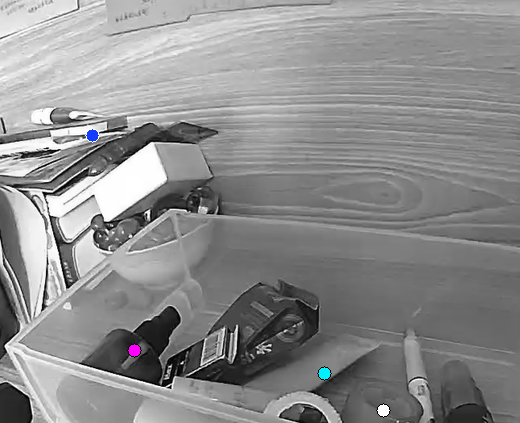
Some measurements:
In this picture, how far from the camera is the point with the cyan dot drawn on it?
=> 27.2 cm.
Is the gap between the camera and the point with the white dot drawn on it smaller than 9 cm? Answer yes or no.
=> No.
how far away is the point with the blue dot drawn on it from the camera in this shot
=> 41.7 cm.
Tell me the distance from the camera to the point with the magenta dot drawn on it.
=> 28.8 cm.
